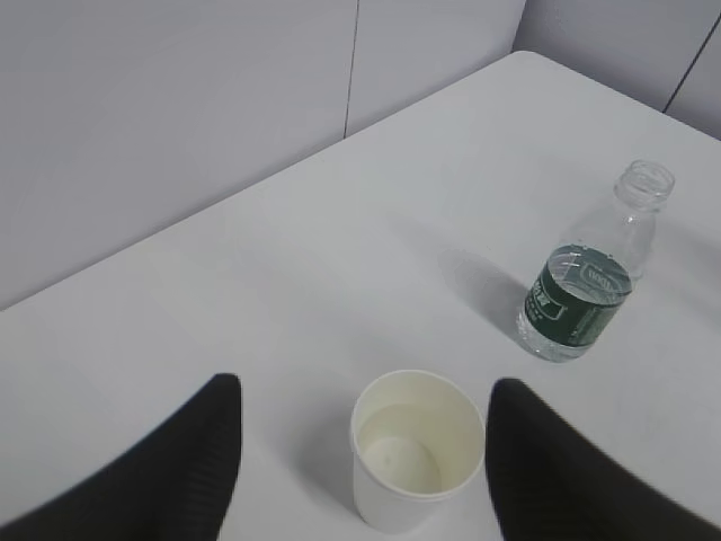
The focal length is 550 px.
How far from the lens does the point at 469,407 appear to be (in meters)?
0.319

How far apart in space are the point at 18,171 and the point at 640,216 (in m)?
0.424

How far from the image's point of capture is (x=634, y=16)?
77.5cm

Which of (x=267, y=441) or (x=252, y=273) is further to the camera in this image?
(x=252, y=273)

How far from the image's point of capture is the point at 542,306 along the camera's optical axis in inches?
16.85

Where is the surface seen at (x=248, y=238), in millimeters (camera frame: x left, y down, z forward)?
(104, -11, 508)

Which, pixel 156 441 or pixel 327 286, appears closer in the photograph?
pixel 156 441

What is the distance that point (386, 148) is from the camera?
2.088 ft

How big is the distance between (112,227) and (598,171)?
0.528 m

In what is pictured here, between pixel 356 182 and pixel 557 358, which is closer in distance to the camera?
pixel 557 358

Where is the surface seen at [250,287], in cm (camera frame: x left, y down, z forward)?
(9.4, 3.1, 46.7)

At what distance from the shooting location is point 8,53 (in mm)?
332

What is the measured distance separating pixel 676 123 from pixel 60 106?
0.745m

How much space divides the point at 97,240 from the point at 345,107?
29.6cm

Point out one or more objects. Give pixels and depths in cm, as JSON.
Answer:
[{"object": "cup", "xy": [417, 451], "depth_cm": 37.3}, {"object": "bottle", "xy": [580, 293], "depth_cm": 40.1}, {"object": "white tabletop", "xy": [282, 282], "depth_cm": 47.7}]

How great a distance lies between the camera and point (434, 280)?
0.499 metres

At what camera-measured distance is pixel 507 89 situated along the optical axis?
77.3 cm

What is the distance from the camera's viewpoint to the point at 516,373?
17.30 inches
